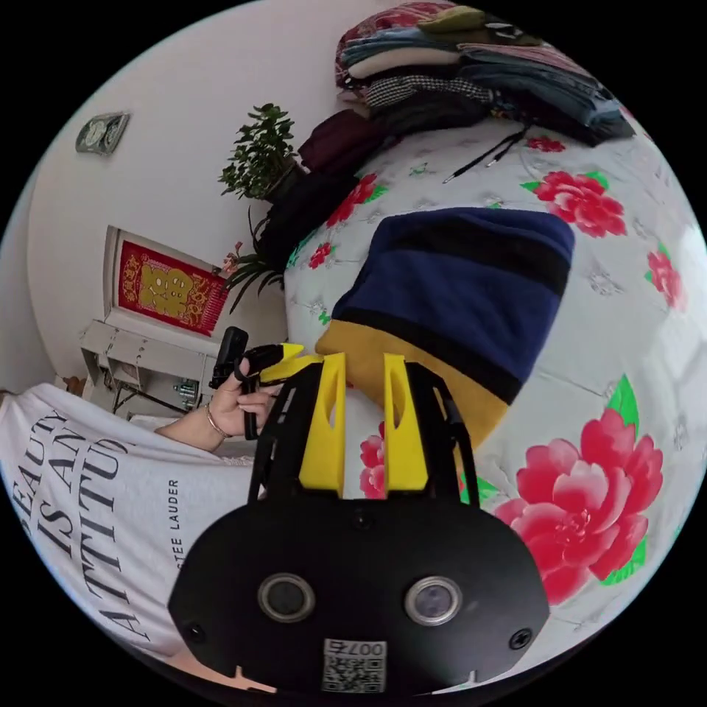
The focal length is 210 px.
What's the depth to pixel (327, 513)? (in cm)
5 cm.
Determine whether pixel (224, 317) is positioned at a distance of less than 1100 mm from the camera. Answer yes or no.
No.
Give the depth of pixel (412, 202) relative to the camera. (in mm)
400 mm.
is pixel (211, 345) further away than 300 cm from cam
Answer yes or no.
No.
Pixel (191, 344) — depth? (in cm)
198 cm.
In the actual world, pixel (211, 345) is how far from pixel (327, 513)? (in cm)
264 cm.
